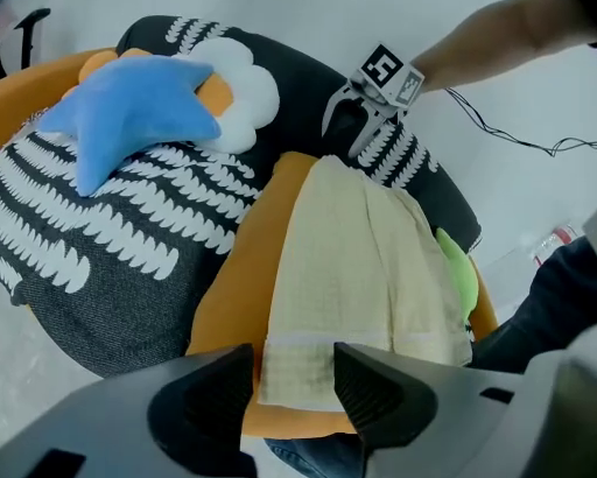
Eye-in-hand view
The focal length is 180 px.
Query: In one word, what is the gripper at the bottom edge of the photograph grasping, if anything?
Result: Nothing
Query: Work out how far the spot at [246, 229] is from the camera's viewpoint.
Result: 211 mm
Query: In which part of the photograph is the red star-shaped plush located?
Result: The star-shaped plush is blue; upper left.
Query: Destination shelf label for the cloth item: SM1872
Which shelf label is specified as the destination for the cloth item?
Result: The specified destination shelf label is SM1872.
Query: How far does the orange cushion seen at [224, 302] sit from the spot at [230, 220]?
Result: 157 mm
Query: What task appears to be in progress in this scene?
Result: Handling or arranging a cloth item.
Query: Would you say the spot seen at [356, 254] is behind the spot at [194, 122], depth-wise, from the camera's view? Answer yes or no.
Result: No
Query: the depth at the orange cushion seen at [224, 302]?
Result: 143 mm
